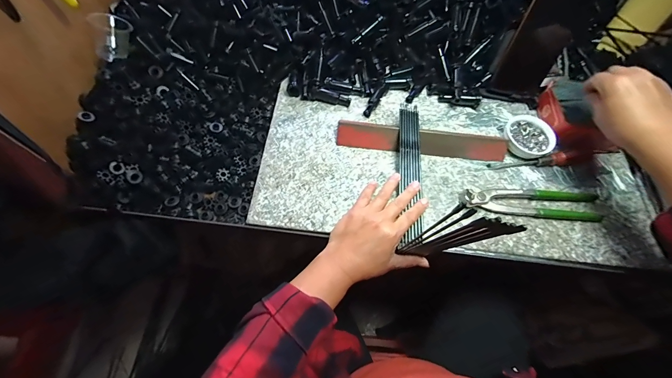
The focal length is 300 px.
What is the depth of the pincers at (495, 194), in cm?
42.9
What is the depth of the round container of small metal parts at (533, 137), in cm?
47.1
